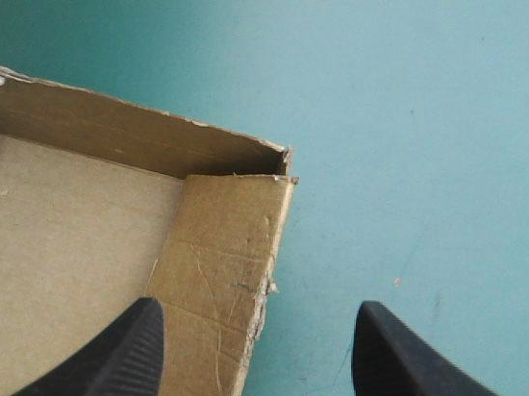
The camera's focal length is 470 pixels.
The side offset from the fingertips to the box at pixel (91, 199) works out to 4.3 inches to the left.
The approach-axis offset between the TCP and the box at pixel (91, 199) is 7.7 inches.
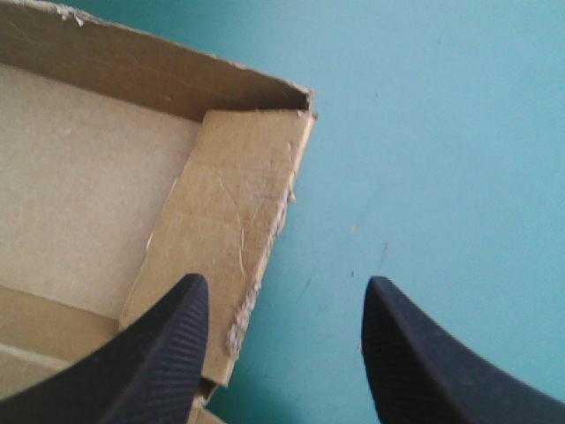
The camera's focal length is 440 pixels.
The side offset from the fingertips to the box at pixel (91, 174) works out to 5.8 inches to the left.
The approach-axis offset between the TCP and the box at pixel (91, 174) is 8.4 inches.
